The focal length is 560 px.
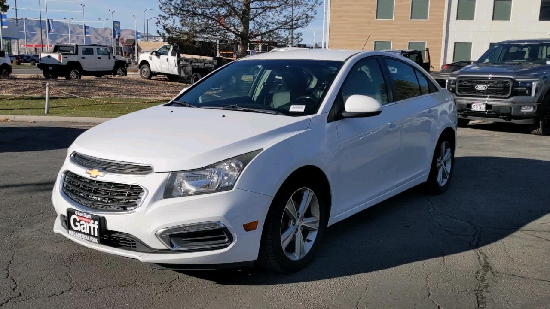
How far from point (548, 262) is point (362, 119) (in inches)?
74.3

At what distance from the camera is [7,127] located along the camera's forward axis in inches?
473

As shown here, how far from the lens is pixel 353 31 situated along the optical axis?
45.8m

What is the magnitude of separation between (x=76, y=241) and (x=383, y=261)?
2.33 metres

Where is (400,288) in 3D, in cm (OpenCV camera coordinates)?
(88, 94, 396)

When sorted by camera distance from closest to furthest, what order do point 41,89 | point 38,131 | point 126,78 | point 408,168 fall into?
point 408,168
point 38,131
point 41,89
point 126,78

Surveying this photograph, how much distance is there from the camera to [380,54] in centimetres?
555

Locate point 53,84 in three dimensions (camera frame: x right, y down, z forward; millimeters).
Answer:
(-8496, -2678, 21609)

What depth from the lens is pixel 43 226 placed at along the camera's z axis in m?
5.18

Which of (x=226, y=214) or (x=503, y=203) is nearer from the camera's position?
(x=226, y=214)

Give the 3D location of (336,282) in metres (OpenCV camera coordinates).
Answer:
(0.44, 0.92, 4.05)

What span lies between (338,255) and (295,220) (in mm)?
693

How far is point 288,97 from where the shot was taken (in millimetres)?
4742

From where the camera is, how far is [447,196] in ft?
21.7

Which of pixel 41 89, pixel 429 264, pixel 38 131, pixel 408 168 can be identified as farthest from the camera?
pixel 41 89

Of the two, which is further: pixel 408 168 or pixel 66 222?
pixel 408 168

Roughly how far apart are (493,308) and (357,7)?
144ft

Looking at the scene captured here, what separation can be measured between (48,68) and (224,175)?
2714 cm

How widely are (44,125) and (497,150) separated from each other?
9.42 metres

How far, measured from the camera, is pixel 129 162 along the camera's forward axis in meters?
3.64

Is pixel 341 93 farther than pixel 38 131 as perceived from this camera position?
No

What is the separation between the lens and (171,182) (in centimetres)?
354

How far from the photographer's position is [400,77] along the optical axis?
5773mm
